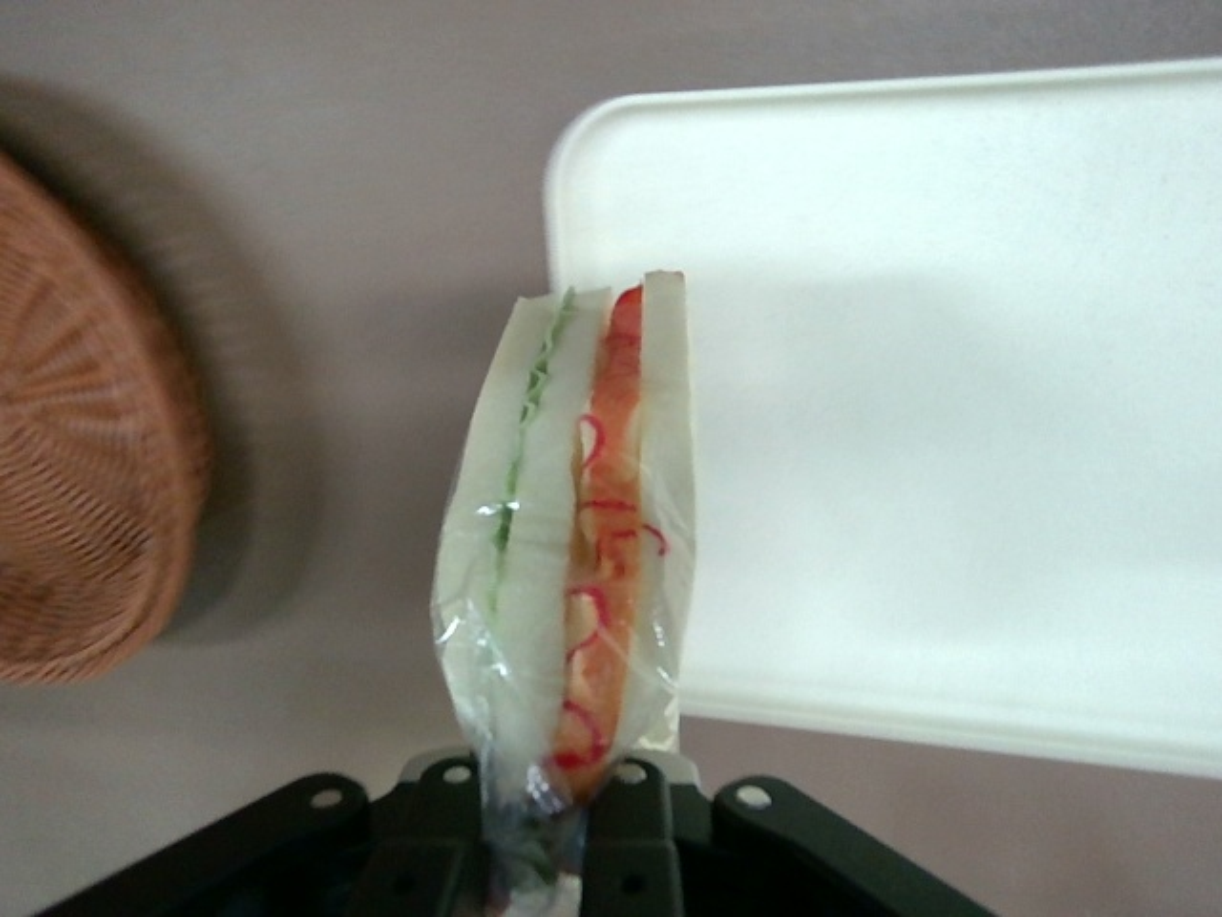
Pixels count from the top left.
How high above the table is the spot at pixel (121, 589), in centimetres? 3.6 centimeters.
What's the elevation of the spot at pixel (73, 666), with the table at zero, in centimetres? 5.0 centimeters.
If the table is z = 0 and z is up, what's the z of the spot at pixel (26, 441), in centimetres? 1.9 centimeters.
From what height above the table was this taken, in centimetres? 28.5 centimeters.
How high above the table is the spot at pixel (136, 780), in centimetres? 0.0 centimeters.
